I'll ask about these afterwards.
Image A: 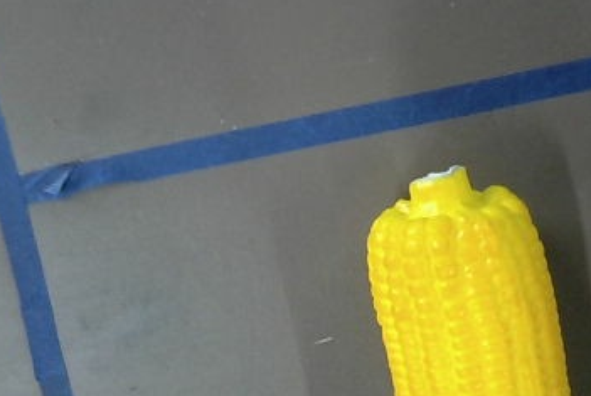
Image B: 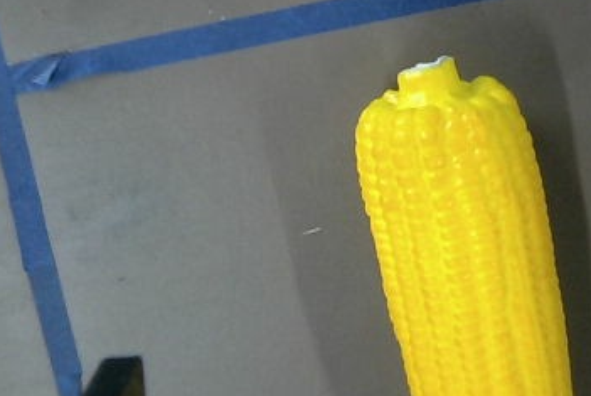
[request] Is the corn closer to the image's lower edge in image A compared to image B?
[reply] Yes.
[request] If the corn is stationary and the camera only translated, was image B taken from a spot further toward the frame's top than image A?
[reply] No.
